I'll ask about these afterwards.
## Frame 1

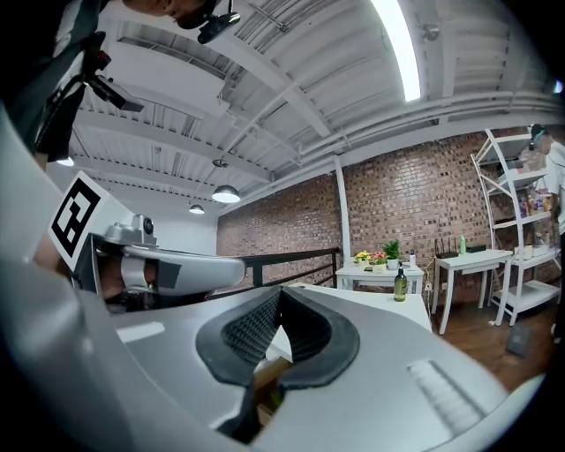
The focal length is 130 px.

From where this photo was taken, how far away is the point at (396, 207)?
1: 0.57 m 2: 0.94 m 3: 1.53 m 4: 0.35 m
3

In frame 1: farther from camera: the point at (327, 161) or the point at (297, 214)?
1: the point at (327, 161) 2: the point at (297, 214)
2

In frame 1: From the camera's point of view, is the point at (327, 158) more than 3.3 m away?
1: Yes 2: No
2

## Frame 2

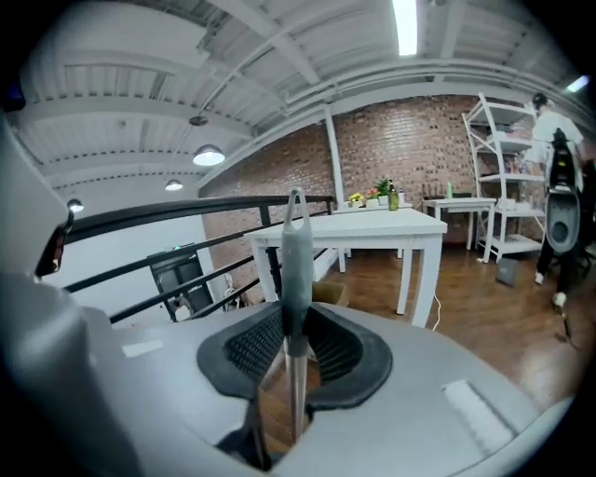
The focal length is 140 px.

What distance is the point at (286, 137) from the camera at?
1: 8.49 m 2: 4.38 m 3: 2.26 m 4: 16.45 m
3

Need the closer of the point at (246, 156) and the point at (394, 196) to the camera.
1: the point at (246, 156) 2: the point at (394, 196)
2

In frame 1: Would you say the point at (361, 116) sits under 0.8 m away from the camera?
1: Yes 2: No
2

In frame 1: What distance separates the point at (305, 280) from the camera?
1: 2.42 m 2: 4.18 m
1

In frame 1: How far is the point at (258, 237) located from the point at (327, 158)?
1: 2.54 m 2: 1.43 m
1

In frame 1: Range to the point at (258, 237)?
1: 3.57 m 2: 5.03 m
1

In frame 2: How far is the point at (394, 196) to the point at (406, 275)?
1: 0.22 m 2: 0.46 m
2

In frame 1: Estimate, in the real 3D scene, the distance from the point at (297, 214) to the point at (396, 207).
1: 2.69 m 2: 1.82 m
2

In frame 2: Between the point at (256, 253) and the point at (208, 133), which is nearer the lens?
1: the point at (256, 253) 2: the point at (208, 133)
1

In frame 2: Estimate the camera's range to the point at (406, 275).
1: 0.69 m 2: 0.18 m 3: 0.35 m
1

